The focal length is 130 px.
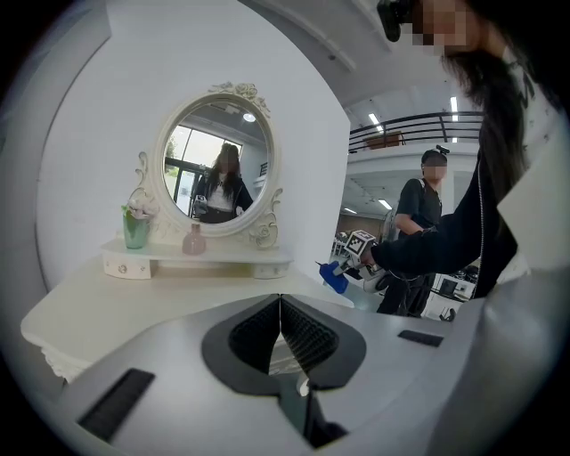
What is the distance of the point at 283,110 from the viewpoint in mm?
567

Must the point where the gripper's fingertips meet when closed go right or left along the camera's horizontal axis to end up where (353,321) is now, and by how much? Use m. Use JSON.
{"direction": "right", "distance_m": 0.032}

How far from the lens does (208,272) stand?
0.486 meters

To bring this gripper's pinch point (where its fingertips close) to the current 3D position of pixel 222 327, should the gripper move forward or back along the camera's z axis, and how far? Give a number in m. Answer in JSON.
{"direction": "back", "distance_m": 0.052}

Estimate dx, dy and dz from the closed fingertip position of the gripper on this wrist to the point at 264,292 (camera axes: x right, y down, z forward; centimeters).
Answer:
(-7.0, 18.0, 34.5)

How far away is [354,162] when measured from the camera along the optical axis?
2.763 m

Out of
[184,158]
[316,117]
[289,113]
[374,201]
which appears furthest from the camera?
[374,201]

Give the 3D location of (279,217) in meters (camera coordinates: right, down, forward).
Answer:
(-0.015, -0.052, 0.673)

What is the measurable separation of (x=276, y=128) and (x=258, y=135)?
9.4 centimetres

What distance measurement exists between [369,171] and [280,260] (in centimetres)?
300.6

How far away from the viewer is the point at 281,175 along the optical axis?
63.7 cm

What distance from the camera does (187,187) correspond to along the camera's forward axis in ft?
1.460

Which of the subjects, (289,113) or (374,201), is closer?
(289,113)

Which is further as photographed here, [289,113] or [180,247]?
[289,113]

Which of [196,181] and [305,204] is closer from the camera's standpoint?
[196,181]

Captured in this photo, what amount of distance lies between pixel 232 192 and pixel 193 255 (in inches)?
11.96

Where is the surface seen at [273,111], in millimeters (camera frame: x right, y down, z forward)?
(-41, -570, 537)

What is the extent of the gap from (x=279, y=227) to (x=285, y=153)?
0.379 meters

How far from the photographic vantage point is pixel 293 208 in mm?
721

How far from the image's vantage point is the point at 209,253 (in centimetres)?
46.3

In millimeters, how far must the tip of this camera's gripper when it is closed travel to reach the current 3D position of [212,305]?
338

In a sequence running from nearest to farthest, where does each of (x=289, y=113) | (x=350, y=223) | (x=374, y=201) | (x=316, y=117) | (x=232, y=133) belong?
(x=232, y=133) < (x=289, y=113) < (x=316, y=117) < (x=374, y=201) < (x=350, y=223)

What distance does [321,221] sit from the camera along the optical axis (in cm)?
90.3

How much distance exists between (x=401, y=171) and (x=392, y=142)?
763 millimetres

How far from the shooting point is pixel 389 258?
1.109ft

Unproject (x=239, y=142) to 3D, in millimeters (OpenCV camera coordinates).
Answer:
(-194, -389, 531)

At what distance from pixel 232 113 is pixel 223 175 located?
0.979 ft
